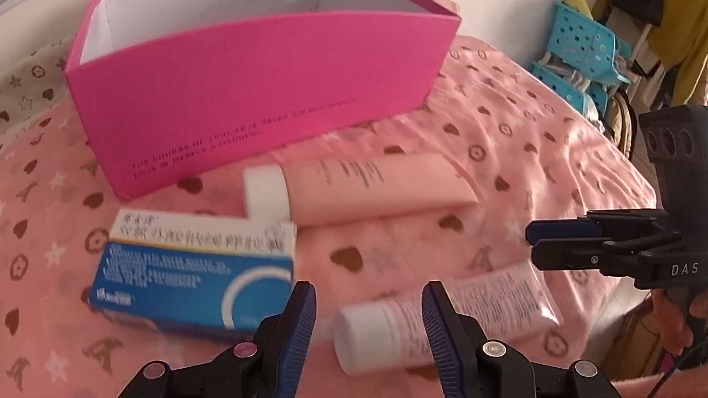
1. In three-dimensional space, how far apart are the magenta box at (200, 66) and the white tube at (512, 302)?
About 22.1 cm.
2. Give me the width of the peach tube at (309, 193), please.
About 3.8 cm.
3. The white tube at (512, 302) vs the magenta box, which is nearer the lens?
The magenta box.
